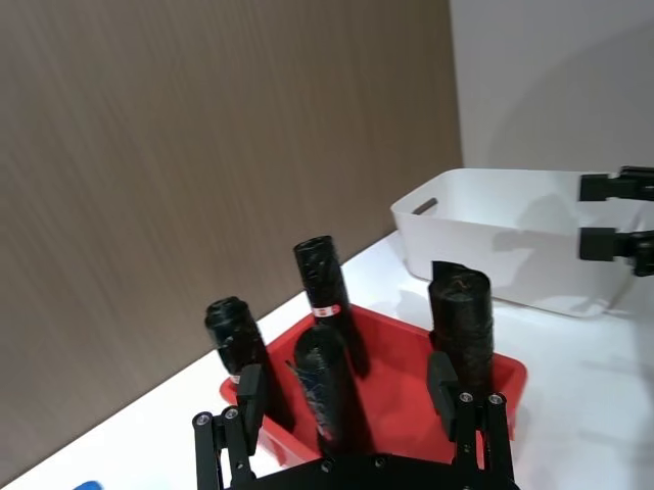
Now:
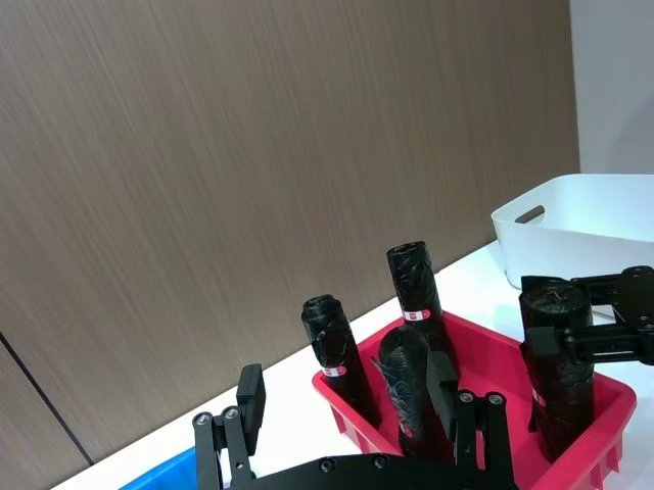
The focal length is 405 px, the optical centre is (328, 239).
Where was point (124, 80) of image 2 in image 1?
out of view
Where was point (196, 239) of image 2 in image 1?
[72, 242]
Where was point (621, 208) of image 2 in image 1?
[500, 199]
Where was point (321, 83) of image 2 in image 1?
[216, 68]
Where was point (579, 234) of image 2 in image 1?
[471, 223]
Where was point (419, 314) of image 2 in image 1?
[329, 310]
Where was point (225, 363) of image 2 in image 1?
[115, 381]
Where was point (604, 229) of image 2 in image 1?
[486, 218]
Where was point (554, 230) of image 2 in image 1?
[448, 220]
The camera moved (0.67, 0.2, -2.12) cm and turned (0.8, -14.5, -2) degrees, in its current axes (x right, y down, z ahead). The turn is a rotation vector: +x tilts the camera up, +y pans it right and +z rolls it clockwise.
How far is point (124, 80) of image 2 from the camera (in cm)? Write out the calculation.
In image 1: out of view, so can't triangulate
Estimated depth ~ 45.8 cm
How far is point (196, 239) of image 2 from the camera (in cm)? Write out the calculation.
In image 1: (72, 242)
Lens distortion: small
Without the rotation = (72, 242) rotated by (-0.8, 14.5, 2) degrees = (198, 241)
Parallax in x = 198 - 196 = 2 px, too small to triangulate
Estimated depth ~ 52.6 cm
